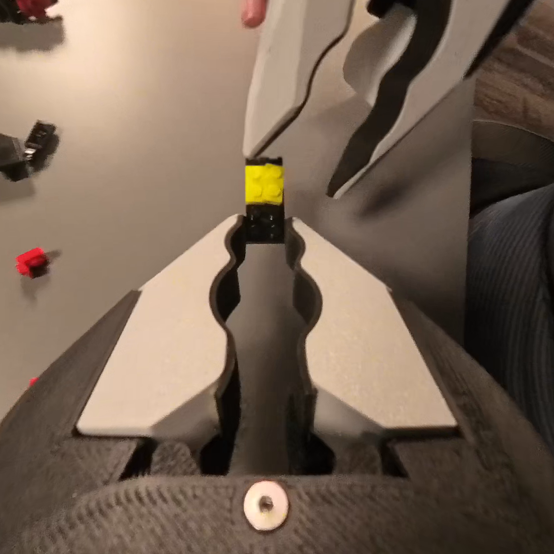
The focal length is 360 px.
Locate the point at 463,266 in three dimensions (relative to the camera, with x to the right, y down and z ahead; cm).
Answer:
(11.3, -0.8, 22.3)

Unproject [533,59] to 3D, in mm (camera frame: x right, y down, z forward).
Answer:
(1164, -998, 1613)

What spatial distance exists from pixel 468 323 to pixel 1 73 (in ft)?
0.993

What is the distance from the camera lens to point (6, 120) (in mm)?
170

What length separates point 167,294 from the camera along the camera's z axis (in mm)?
93

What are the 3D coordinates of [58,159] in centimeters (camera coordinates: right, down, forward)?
(-10.6, -5.9, 17.1)

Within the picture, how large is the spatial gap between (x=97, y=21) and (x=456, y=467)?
26.5 centimetres

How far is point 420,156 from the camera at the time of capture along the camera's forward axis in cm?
24.2

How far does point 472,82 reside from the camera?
0.931ft

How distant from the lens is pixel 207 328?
84 mm

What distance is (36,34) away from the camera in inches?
7.40

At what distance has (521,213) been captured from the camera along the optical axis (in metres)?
0.261

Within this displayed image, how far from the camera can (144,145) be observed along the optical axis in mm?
187

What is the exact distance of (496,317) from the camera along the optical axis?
0.748ft

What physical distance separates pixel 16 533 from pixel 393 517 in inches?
2.05
